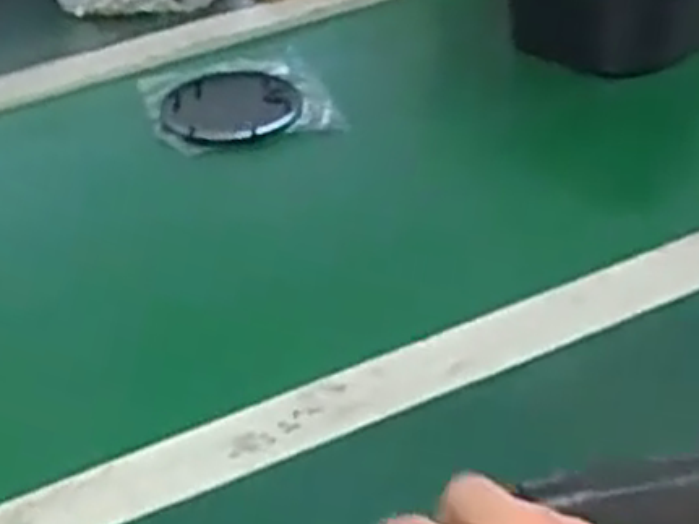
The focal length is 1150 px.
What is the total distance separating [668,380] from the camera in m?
0.586

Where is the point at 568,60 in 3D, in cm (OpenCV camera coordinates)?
(16.1, -15.2, 89.4)

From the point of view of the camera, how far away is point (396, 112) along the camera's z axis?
878 mm

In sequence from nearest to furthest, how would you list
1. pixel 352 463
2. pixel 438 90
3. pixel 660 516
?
1. pixel 660 516
2. pixel 352 463
3. pixel 438 90

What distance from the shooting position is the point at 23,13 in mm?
962

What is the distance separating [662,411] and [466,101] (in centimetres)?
37.7

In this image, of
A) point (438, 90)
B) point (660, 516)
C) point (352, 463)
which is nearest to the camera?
point (660, 516)

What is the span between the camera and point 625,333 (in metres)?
0.612

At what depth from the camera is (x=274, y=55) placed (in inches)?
34.98

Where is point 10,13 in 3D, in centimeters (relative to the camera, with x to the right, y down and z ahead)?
(-29.4, -21.6, 96.3)

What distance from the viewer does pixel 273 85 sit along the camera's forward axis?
2.854 ft

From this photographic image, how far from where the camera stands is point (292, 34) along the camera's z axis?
0.903 meters

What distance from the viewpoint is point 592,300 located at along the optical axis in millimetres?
643

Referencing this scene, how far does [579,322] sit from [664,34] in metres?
0.319

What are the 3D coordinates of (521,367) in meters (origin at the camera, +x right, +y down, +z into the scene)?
(0.083, 0.052, 0.595)

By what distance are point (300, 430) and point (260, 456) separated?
25 mm

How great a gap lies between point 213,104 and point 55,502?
0.392 metres

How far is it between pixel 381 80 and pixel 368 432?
385 millimetres

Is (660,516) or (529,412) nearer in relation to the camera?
(660,516)

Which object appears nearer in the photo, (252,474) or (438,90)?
(252,474)

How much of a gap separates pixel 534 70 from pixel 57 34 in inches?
15.63

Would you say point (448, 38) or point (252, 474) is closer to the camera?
point (252, 474)

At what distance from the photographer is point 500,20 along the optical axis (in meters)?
0.895
